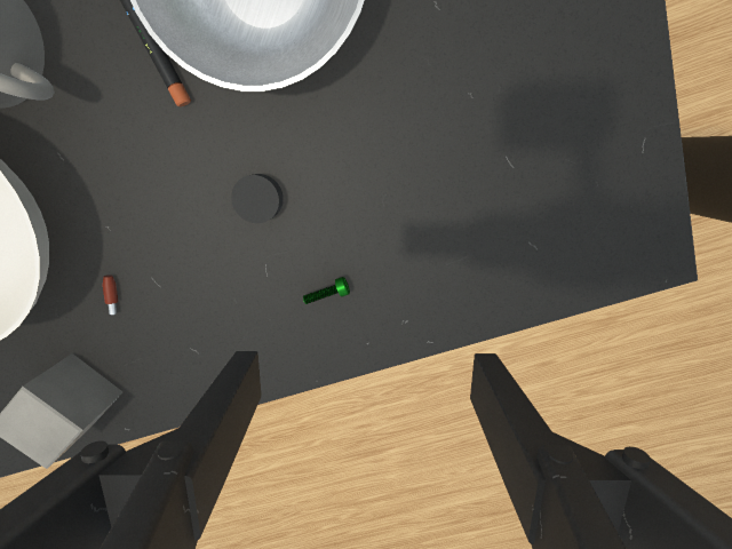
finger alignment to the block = 24.1 centimetres left; 12.8 centimetres down.
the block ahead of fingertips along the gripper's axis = 15.6 centimetres.
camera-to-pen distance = 27.7 centimetres.
